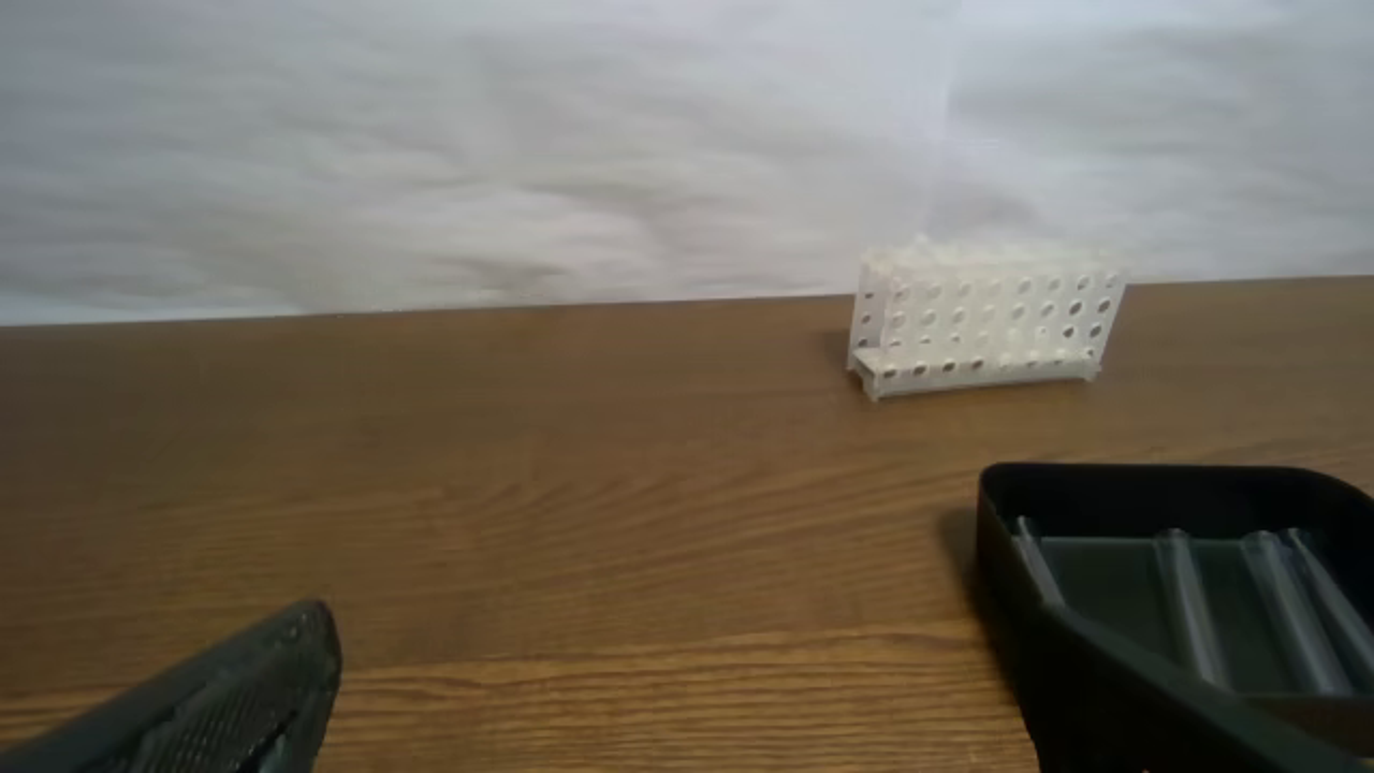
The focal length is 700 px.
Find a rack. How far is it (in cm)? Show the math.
Pixel: (986, 323)
Endpoints: (851, 327), (1122, 299)
Apparent size = sqrt((1122 - 851)**2 + (327 - 299)**2) = 272 px
Physical size ~ 18.5 cm
Distance from the camera = focal length * physical size / apparent size = 700 * 18.5 / 272 = 47.6 cm
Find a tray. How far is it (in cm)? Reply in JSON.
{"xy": [1010, 563], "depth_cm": 29.8}
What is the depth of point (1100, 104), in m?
0.59
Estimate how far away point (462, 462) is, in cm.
42.5
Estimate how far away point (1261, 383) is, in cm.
50.5
